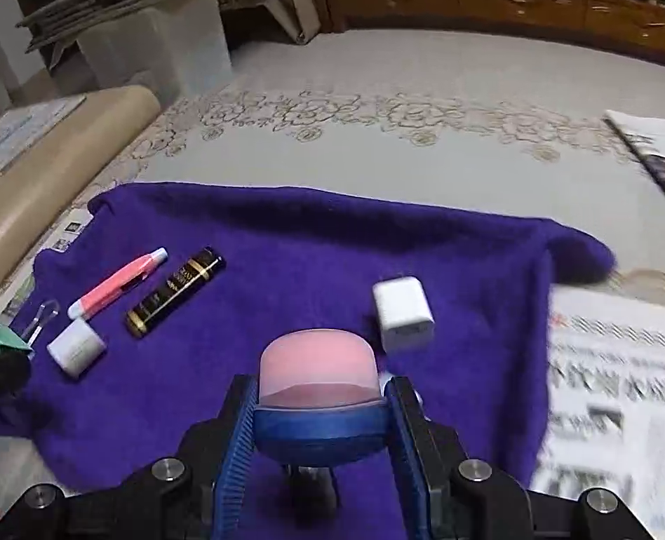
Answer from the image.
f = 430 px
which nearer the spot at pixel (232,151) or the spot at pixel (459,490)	The spot at pixel (459,490)
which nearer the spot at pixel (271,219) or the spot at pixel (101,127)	The spot at pixel (271,219)
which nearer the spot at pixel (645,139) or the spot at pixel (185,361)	The spot at pixel (185,361)
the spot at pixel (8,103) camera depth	264.4 cm
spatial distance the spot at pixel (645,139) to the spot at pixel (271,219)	35.8 cm
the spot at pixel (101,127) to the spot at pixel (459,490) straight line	52.7 cm
